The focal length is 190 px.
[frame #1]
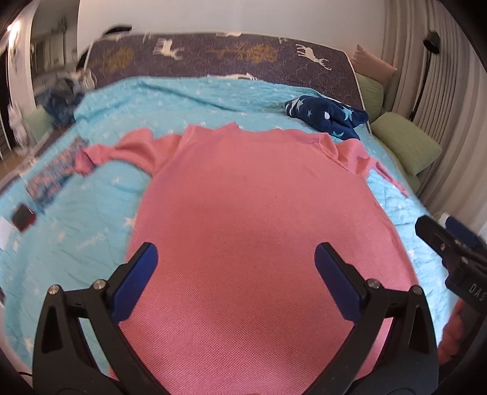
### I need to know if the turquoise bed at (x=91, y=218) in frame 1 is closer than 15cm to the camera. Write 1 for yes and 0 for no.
0

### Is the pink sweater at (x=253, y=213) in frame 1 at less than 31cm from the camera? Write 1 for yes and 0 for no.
1

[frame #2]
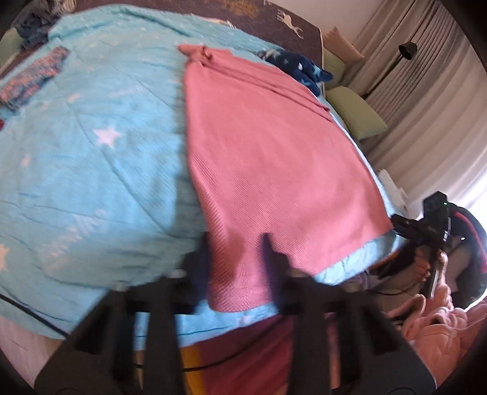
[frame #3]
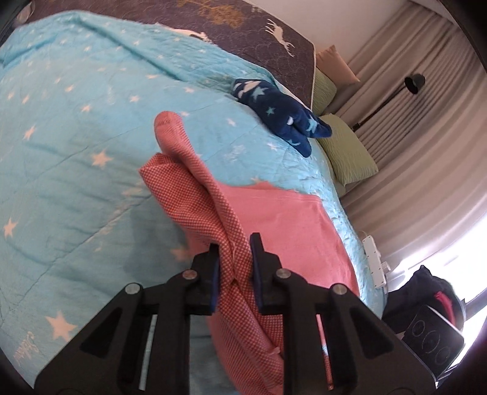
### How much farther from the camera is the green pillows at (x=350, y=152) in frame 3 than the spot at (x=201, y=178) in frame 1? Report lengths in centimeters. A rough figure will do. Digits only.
71

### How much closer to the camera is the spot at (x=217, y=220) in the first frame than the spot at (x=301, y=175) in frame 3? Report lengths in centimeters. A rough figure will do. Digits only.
19

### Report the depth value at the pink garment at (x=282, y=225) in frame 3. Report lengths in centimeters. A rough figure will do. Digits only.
26

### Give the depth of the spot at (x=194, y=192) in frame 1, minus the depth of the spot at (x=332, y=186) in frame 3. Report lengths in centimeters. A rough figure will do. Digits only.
-51

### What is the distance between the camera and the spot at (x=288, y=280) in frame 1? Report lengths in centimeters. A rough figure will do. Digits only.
18

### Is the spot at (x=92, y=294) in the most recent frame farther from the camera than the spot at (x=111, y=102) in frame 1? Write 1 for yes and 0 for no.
0

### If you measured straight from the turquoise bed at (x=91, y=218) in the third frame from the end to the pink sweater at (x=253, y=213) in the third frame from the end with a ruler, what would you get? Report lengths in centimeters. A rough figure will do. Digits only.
24

